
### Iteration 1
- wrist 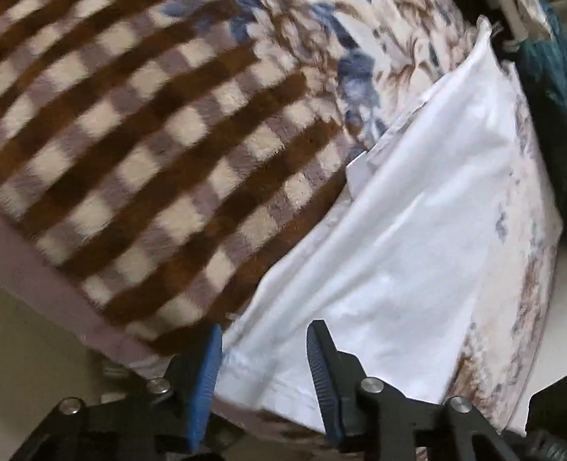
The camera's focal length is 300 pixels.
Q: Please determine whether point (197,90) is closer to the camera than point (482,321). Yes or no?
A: Yes
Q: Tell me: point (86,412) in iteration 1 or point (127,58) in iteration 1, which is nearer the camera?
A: Point (86,412) in iteration 1

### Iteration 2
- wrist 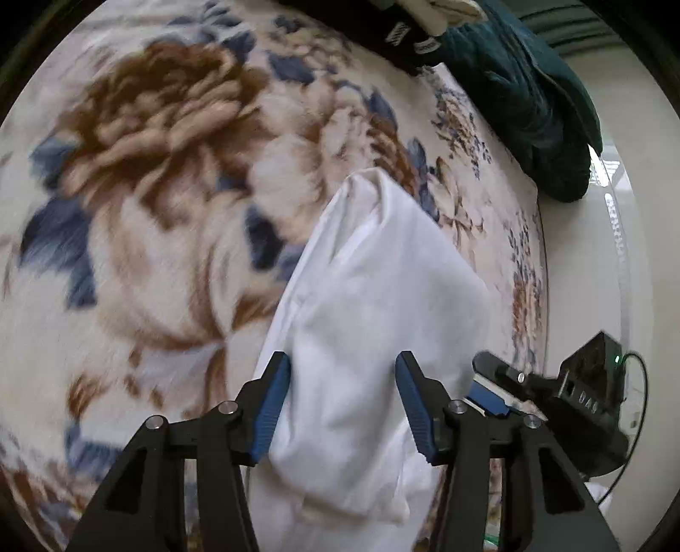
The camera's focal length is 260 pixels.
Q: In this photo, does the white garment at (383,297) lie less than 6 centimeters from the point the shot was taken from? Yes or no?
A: No
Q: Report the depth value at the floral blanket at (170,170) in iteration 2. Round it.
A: 11 centimeters
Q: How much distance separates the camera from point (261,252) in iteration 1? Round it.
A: 18 centimeters
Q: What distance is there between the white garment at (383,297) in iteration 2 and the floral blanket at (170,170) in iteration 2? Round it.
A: 14 centimeters
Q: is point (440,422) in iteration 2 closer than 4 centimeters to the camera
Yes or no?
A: No
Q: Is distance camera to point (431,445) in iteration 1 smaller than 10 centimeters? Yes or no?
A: Yes
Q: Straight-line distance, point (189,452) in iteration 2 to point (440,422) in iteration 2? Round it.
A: 8 centimeters
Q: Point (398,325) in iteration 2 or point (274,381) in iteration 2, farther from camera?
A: Point (398,325) in iteration 2
